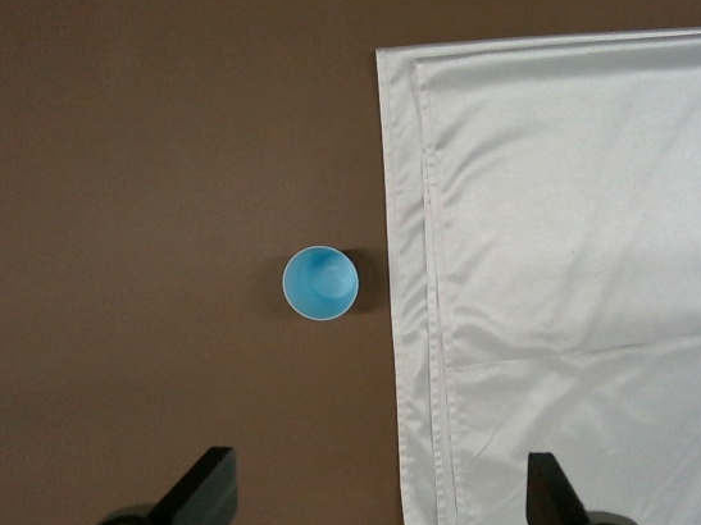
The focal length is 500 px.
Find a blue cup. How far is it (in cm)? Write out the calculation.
Position in the image: (321, 278)
Opposite edges: (283, 283), (358, 283)
Span in pixels = 358 − 283 = 75 px
Real span ≈ 8.7 cm
Distance from the camera = focal length × real span / span in pixels = 500 × 8.7 / 75 = 58.0 cm
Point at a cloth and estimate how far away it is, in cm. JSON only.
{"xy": [605, 195], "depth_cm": 57.6}
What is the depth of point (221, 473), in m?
0.14
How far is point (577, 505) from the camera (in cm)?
11.9
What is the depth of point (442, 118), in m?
0.57
